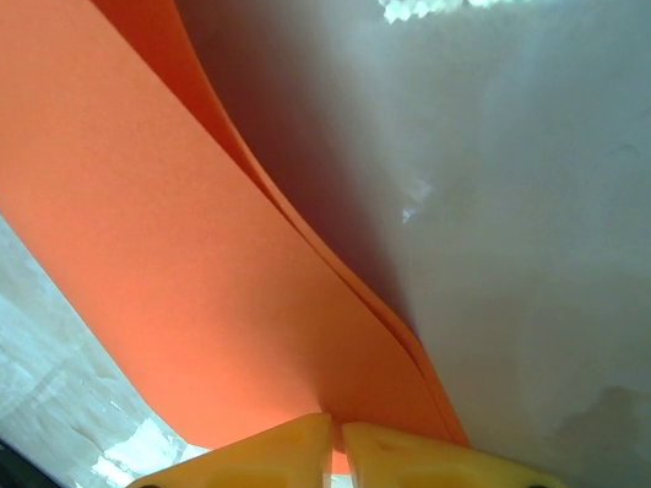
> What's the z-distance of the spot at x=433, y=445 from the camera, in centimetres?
That's 7.3 cm.
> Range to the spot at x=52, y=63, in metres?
0.081 m or so.
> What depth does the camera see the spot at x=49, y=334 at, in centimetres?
Roughly 16.6 cm from the viewpoint.
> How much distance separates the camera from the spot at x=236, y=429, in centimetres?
About 11.2 cm.
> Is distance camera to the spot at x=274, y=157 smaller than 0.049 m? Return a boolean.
false
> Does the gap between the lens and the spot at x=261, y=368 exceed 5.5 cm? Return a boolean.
true
